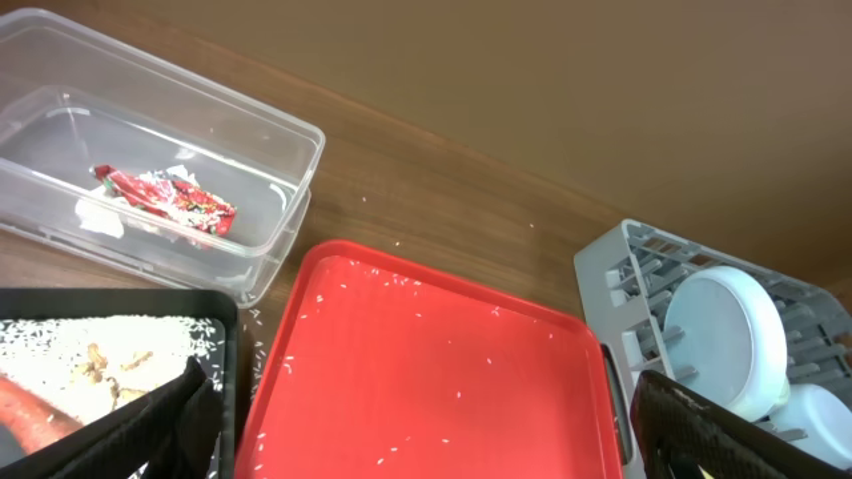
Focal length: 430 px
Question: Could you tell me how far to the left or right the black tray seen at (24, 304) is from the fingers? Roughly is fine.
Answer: left 0.33 m

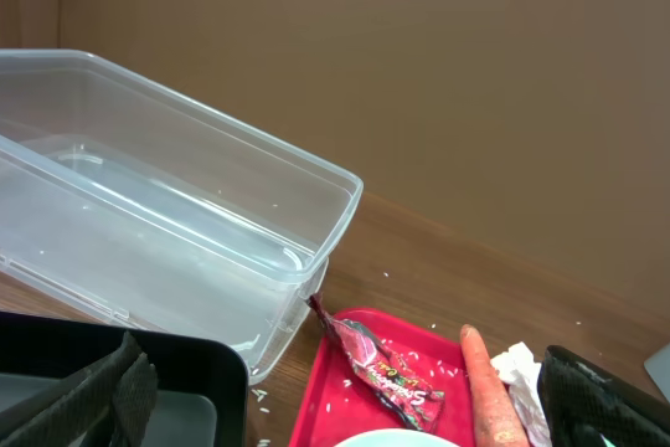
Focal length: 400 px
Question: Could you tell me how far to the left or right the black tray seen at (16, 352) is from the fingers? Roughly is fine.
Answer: left 0.18 m

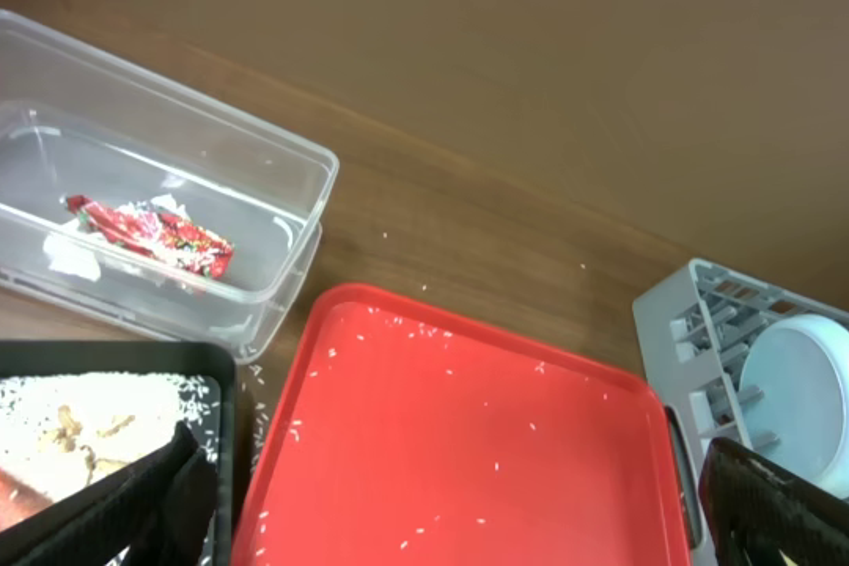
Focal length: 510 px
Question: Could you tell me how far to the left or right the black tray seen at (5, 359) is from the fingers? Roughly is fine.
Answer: left 0.32 m

